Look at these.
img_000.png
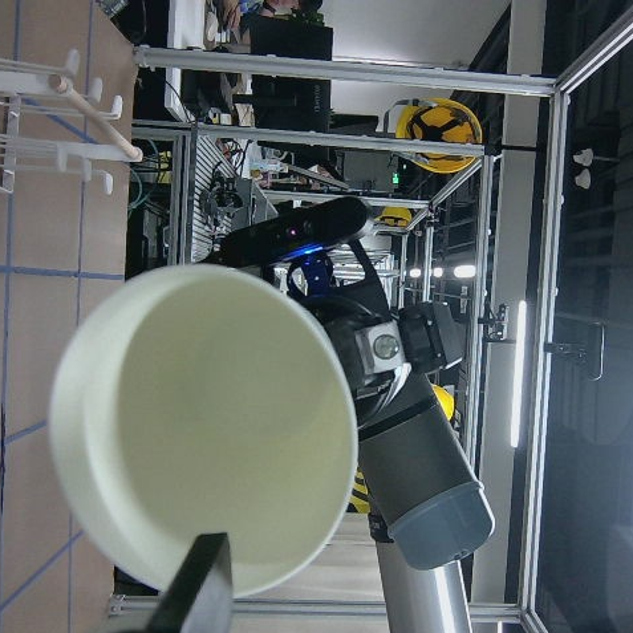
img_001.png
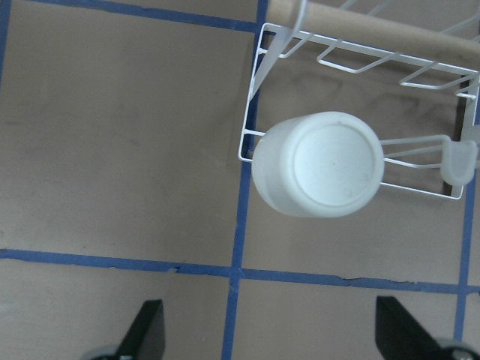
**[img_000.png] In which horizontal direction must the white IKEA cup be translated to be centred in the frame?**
right

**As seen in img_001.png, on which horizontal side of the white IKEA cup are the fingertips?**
left

